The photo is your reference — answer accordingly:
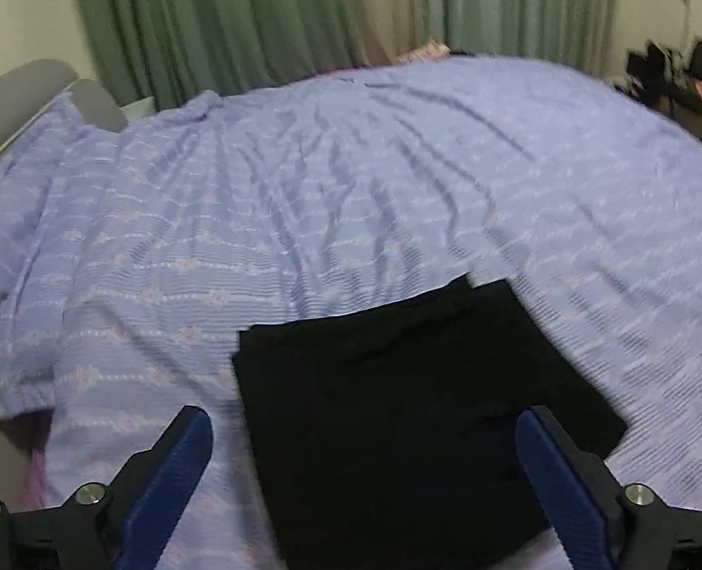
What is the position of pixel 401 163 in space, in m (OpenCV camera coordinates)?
(0.103, -0.250, 0.813)

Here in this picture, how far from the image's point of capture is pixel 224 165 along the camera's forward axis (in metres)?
0.785

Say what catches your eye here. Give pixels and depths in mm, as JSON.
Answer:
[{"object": "bed", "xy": [435, 166], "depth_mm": 787}]

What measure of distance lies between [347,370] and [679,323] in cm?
51.4

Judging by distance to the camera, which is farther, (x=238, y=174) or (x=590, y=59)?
(x=590, y=59)

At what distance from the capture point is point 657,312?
0.494m

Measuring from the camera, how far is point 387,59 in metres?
2.115

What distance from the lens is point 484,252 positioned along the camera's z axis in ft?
2.001

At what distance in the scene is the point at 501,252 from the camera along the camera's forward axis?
1.998 ft

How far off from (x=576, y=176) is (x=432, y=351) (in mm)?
620

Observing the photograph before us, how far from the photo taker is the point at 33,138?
0.700m

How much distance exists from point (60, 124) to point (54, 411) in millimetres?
782

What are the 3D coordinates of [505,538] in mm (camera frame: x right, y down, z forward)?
(118, 194, 254)

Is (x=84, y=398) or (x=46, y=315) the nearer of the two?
(x=84, y=398)

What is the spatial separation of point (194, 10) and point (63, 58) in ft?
2.428

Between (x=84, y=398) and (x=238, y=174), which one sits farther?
(x=238, y=174)

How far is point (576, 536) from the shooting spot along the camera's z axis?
0.228 feet

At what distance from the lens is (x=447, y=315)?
15.59 inches
